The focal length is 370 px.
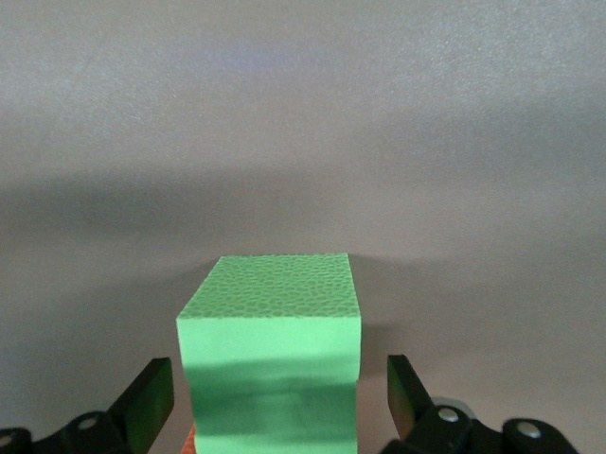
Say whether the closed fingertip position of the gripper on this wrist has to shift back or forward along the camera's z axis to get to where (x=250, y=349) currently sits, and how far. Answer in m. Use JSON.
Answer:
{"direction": "back", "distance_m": 0.048}

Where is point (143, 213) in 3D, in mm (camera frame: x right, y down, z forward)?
(-75, -7, 169)

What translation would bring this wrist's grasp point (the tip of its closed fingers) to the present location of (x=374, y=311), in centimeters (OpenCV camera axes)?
(4.4, -1.9, 1.5)

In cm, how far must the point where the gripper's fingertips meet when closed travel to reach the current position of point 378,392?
6.1

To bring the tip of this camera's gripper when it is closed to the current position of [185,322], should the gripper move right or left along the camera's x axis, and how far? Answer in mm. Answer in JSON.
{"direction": "left", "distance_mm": 27}

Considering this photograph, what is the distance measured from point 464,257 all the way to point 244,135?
114 mm

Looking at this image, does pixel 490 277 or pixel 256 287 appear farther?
pixel 490 277

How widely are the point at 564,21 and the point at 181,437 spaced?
268 mm

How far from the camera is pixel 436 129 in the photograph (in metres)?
0.154

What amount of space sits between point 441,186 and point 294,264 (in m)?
0.073

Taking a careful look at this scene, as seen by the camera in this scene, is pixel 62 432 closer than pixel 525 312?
Yes

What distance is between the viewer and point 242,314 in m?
0.115

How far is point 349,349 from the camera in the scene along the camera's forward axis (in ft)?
0.373

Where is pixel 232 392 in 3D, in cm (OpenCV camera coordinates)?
(-2.4, 5.4, 12.0)

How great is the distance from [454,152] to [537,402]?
0.139 m

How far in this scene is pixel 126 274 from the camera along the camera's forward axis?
0.179 meters

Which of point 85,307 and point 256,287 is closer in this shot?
point 256,287

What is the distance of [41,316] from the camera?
0.187 m

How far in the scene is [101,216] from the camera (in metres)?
0.171

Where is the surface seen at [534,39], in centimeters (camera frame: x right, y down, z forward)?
(9.0, -7.4, 14.3)

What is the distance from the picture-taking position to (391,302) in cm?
17.7

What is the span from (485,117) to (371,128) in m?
0.047

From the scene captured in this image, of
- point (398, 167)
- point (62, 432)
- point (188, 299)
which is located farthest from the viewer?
point (188, 299)

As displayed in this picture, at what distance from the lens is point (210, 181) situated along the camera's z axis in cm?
16.4

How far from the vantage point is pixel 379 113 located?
153 millimetres

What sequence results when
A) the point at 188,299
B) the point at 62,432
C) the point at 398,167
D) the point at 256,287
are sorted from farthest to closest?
the point at 188,299 > the point at 398,167 > the point at 256,287 > the point at 62,432

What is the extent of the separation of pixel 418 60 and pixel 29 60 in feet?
0.529
